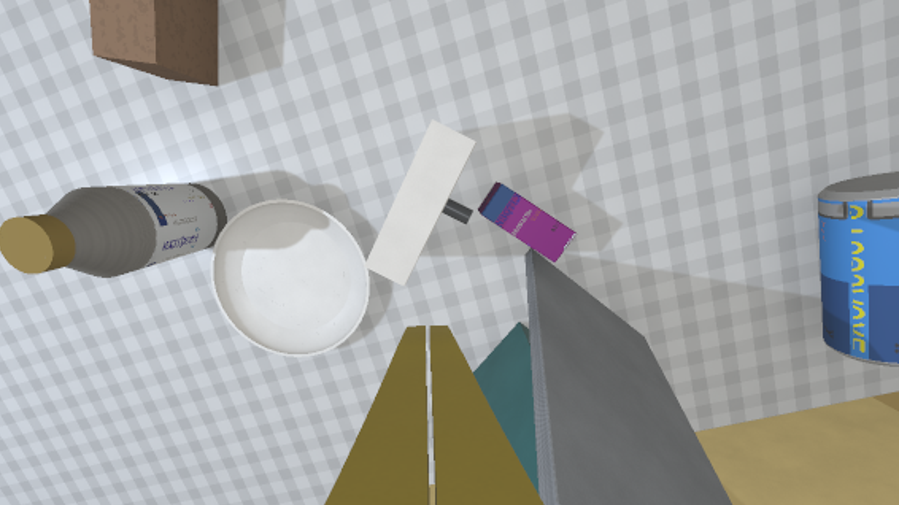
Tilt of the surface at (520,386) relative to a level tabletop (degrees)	90
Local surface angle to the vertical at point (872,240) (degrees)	37
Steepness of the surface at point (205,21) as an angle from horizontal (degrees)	90
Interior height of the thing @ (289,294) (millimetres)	14
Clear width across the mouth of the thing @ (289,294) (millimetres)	130
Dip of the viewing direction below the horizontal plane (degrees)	79
